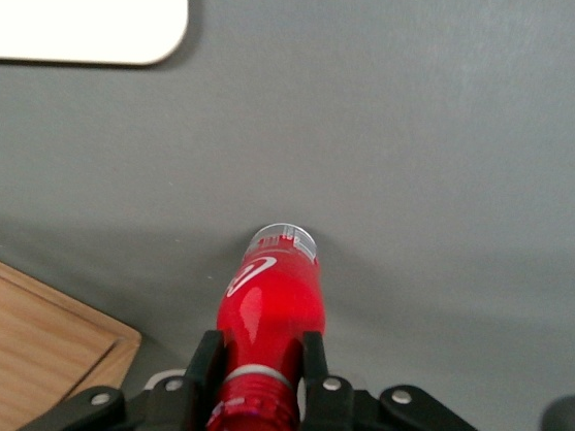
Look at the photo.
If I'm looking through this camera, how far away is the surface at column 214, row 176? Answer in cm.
30.0

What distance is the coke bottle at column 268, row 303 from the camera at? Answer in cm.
15.8

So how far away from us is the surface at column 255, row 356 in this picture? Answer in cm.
13.3

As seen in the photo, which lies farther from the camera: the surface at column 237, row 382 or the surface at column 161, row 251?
surface at column 161, row 251

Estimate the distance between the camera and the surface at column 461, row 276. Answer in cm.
31.3

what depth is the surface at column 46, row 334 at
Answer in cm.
26.1

